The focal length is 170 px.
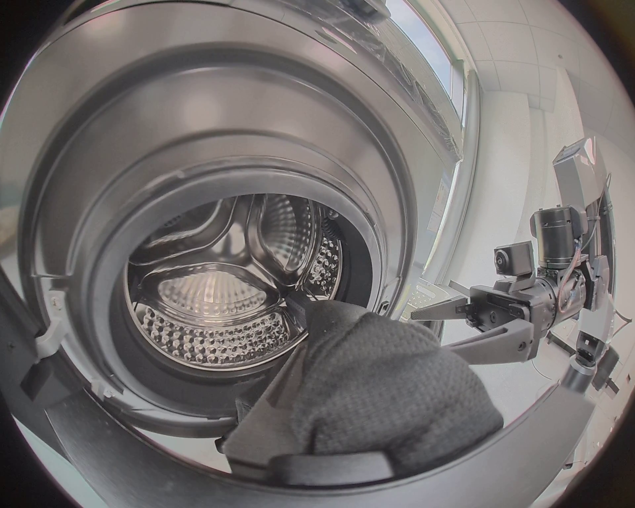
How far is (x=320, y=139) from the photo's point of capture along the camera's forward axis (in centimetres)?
11.0

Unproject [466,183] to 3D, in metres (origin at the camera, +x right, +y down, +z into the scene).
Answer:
(1.669, -0.774, 1.442)

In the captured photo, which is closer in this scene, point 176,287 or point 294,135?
point 294,135

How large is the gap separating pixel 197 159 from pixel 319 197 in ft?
0.275

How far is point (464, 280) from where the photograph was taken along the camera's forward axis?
1689 millimetres

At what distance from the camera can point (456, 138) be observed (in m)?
0.194

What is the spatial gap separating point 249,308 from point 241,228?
23.1 cm

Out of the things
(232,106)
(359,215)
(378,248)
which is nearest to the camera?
(232,106)

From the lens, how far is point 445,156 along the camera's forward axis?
0.205 m

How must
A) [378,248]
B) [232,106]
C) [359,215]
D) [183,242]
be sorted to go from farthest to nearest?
[183,242], [378,248], [359,215], [232,106]

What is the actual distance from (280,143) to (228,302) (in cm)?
43.0

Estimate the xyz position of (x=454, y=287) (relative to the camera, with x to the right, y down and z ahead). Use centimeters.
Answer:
(173.1, 43.4, 177.5)

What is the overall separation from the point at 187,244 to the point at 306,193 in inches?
13.36

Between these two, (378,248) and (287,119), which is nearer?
(287,119)

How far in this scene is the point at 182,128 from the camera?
0.064 meters

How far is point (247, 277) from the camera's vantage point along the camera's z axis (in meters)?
0.425

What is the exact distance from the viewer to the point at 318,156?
0.380 feet

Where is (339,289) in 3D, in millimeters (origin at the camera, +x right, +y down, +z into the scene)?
(38, 62, 292)

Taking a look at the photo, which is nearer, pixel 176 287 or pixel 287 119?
pixel 287 119

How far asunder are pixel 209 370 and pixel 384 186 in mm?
347

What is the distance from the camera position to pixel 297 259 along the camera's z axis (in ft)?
1.673

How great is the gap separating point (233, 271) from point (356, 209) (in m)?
0.359

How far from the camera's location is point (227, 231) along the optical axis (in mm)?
349
